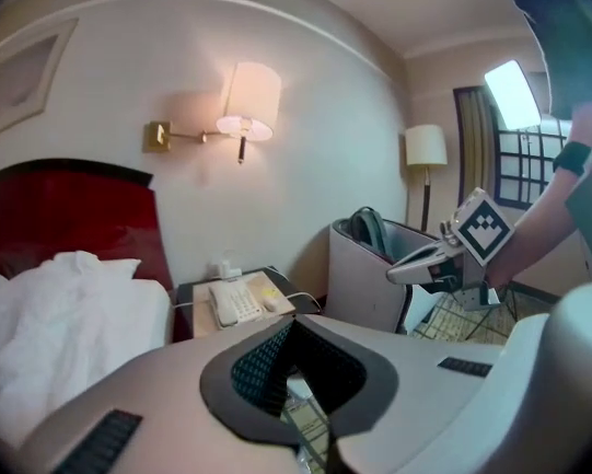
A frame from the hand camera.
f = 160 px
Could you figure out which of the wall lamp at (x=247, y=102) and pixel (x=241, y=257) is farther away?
pixel (x=241, y=257)

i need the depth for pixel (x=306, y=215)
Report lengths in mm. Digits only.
1030

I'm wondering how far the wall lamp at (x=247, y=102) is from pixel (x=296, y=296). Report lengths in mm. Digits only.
786

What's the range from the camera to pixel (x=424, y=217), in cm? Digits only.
158.4

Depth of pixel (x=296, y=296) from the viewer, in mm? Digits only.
677

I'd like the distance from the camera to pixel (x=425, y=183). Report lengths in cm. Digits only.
148.5

